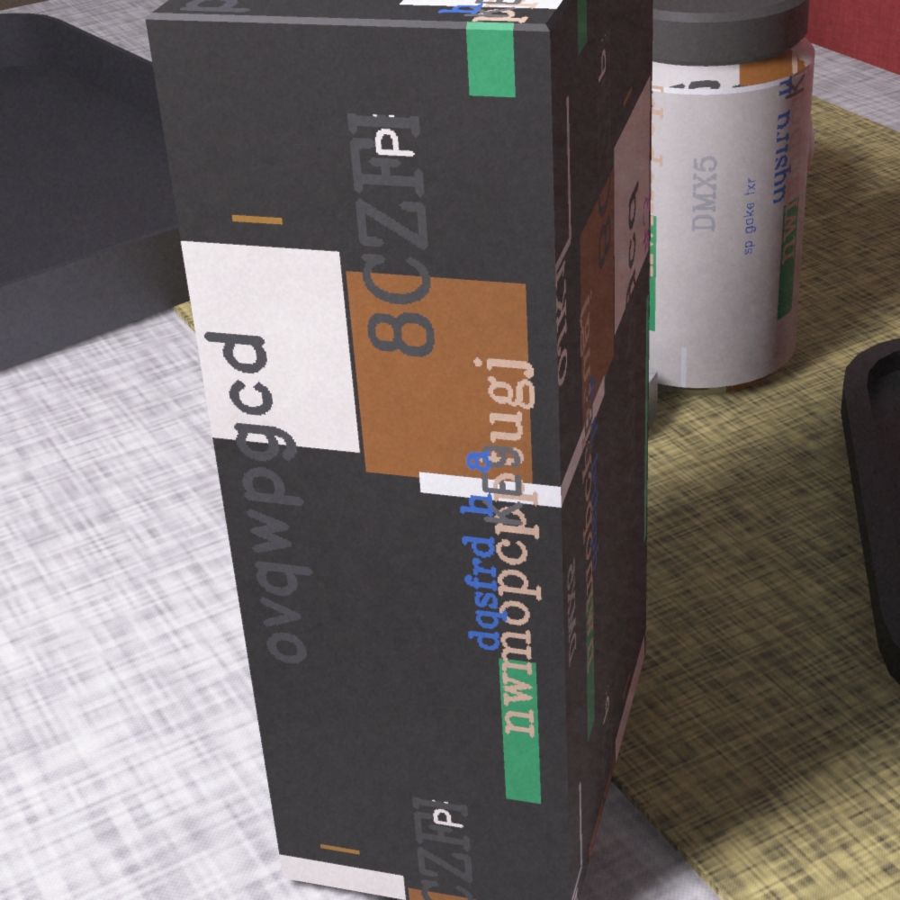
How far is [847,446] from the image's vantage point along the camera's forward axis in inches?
18.45

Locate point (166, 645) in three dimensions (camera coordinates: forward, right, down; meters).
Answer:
(0.414, -0.074, 0.051)

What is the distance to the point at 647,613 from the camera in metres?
0.411

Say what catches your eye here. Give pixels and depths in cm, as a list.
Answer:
- jar (727, 189): 45.9 cm

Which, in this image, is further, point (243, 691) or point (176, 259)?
point (176, 259)

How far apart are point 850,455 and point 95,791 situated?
0.231 m

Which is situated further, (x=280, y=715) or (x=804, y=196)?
(x=804, y=196)

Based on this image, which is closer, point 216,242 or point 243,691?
point 216,242

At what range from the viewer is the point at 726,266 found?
18.59 inches

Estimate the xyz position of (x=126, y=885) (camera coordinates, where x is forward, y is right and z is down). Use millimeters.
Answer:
(345, -70, 94)

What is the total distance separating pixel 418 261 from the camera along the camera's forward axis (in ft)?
0.823

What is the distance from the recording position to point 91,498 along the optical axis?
0.476m

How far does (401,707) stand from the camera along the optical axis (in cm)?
30.4

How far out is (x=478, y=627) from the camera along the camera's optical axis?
0.288m

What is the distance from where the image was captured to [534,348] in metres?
0.254

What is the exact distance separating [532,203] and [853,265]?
35.9cm

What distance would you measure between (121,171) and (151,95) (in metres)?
0.064

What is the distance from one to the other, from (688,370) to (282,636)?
0.737 ft
